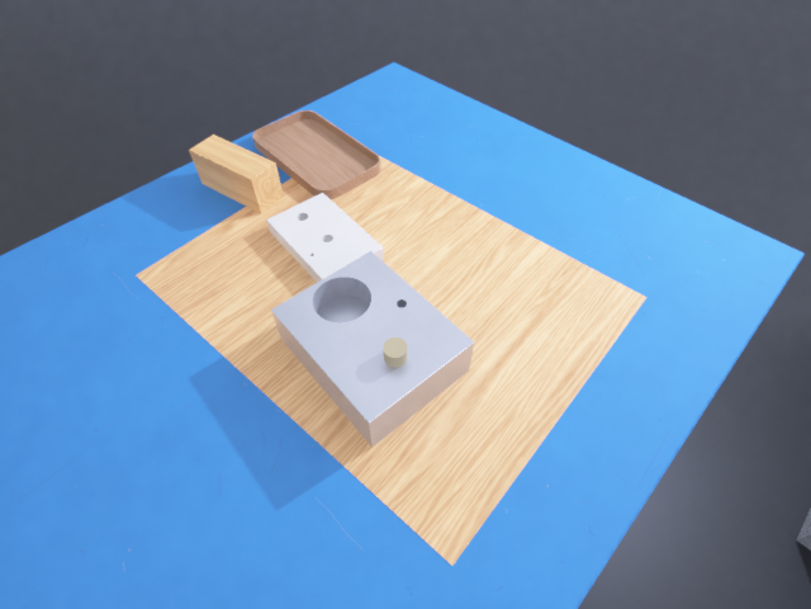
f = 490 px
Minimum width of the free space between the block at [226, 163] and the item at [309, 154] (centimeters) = 2.9
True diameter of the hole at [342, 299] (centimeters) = 5.4
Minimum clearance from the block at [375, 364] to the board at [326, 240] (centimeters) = 2.0
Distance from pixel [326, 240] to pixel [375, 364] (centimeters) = 19.8
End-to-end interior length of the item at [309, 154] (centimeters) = 17.2
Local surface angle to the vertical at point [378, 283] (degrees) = 90
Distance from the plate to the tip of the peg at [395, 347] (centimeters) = 1.5
